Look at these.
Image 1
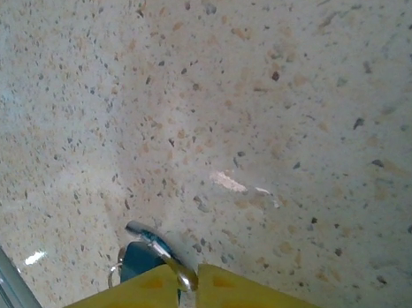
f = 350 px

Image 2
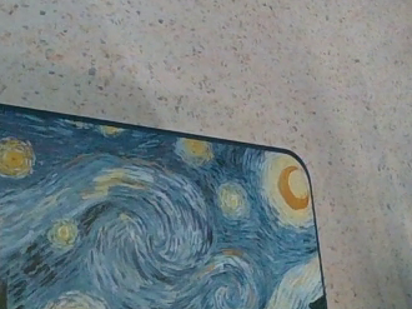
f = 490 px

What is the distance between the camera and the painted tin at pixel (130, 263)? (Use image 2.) roughly 15.8 cm
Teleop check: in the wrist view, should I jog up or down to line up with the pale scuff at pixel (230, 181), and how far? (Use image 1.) up: 2.2 cm
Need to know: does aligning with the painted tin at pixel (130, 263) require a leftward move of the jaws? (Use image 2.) yes
